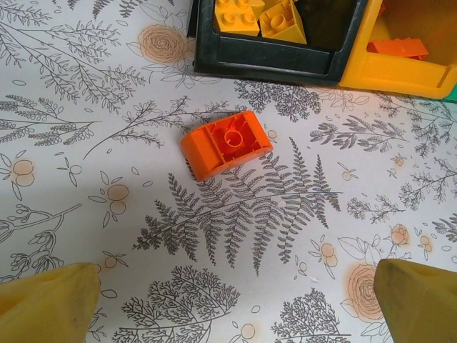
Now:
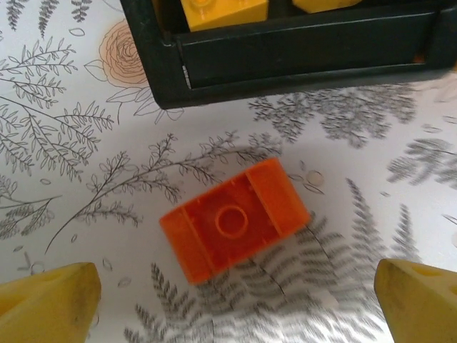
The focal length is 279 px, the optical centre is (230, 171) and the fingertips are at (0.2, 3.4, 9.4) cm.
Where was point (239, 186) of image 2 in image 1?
[238, 120]
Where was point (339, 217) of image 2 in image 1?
[285, 157]
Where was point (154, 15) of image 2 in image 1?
[213, 17]
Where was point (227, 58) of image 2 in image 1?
[239, 49]
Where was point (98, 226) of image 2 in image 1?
[129, 144]
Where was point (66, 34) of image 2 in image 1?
[113, 22]
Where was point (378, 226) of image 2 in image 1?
[306, 164]
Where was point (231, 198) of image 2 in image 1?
[234, 126]
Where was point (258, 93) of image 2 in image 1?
[249, 74]
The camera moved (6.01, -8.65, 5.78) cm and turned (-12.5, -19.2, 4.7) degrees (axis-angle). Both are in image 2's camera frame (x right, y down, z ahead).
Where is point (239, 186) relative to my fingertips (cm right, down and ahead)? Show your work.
In image 1: (238, 120)
Lens distortion: small
With the camera's turn undone = (238, 120) rotated by (12.5, 19.2, -4.7) degrees = (333, 42)
Disparity in y = 42 - 186 = -144 px
Pixels from centre = 42 - 171 = -129 px
Depth = (focal length * move down - pixels from centre * move ahead) / disparity = (279 * (-8.65) - (-129) * 5.78) / (-144) = (-2413.35 - (-745.62)) / (-144) = -1667.73 / (-144) = 11.6 cm
Right of the camera = (x - centre x) * depth / focal length = (239 - 230) * 11.6 / 279 = 0.4 cm
Down from the camera = (y - centre y) * depth / focal length = (186 - 171) * 11.6 / 279 = 0.6 cm
From the fingertips = (right, down, depth) - fingertips = (0.4, 0.6, 11.6) - (0.2, 3.4, 9.4) = (0.2, -2.8, 2.2) cm
Between the fingers? no
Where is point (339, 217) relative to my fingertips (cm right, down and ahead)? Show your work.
In image 1: (285, 157)
Lens distortion: small
With the camera's turn undone = (285, 157) rotated by (12.5, 19.2, -4.7) degrees = (394, 78)
Disparity in y = 78 - 217 = -139 px
Pixels from centre = 78 - 171 = -93 px
Depth = (focal length * move down - pixels from centre * move ahead) / disparity = (279 * (-8.65) - (-93) * 5.78) / (-139) = (-2413.35 - (-537.54)) / (-139) = -1875.81 / (-139) = 13.5 cm
Right of the camera = (x - centre x) * depth / focal length = (339 - 230) * 13.5 / 279 = 5.3 cm
Down from the camera = (y - centre y) * depth / focal length = (217 - 171) * 13.5 / 279 = 2.2 cm
From the fingertips = (right, down, depth) - fingertips = (5.3, 2.2, 13.5) - (0.2, 3.4, 9.4) = (5.1, -1.2, 4.1) cm
Between the fingers? no
